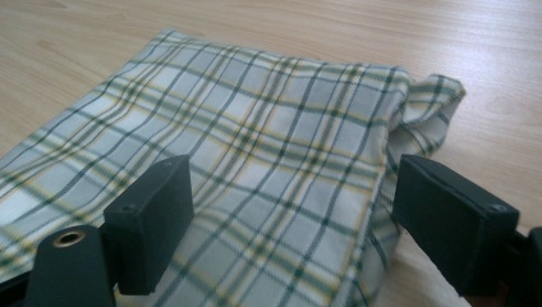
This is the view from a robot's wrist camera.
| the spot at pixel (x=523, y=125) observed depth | 0.139 m |
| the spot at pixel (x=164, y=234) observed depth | 0.075 m |
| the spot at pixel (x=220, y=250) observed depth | 0.104 m |
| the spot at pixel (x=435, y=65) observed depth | 0.172 m |
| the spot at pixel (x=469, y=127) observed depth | 0.141 m |
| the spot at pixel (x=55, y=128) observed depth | 0.166 m |
